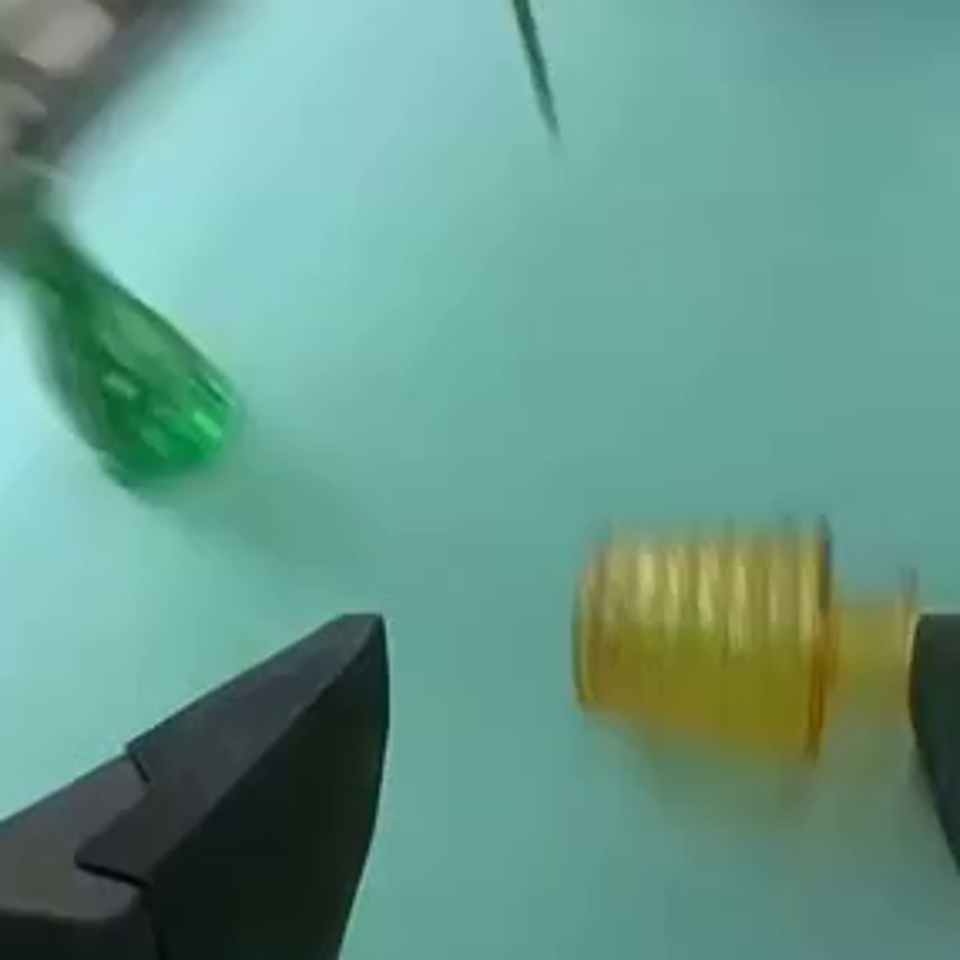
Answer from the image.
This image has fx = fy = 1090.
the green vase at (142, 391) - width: 4.6 cm
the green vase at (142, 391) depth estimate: 41.7 cm
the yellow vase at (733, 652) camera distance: 29.1 cm
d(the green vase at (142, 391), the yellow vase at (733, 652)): 25.6 cm
